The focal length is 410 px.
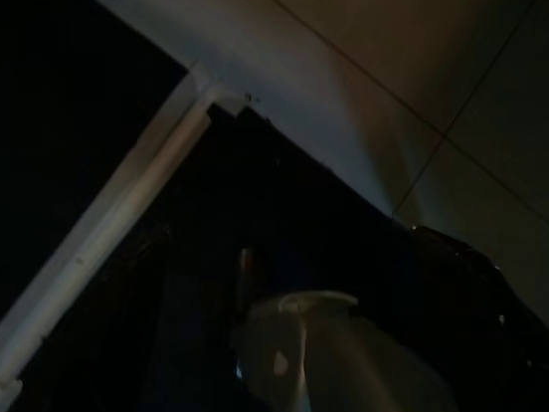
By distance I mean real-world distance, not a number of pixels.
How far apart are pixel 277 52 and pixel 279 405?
0.485 metres

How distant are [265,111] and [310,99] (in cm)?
7.6

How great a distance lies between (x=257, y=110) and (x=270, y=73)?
0.199 feet

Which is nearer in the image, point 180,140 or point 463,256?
point 463,256

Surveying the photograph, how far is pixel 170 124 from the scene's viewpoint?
1.823ft

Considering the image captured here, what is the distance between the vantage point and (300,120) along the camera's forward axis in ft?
1.990

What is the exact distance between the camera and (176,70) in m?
0.558

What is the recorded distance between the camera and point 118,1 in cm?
54.3

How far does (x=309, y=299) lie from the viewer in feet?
1.061

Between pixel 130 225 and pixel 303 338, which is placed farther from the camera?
pixel 130 225

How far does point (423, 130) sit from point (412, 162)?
59 millimetres

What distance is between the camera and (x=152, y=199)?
0.554 m

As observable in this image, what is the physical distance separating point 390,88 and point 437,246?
613 millimetres

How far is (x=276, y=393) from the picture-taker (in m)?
0.282

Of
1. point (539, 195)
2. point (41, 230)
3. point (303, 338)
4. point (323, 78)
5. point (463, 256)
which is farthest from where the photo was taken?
point (539, 195)

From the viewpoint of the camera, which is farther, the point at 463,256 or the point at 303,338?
the point at 303,338

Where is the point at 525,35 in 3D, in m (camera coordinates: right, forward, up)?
(0.489, 0.788, 0.333)

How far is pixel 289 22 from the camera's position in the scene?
1.987 feet

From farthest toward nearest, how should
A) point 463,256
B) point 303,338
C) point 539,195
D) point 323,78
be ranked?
1. point 539,195
2. point 323,78
3. point 303,338
4. point 463,256

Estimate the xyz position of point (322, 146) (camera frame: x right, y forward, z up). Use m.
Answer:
(0.073, 0.617, 0.090)

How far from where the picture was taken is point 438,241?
0.328ft

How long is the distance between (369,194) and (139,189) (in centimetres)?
34.5

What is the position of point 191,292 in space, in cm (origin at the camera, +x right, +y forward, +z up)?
(-11.6, 56.9, -12.0)
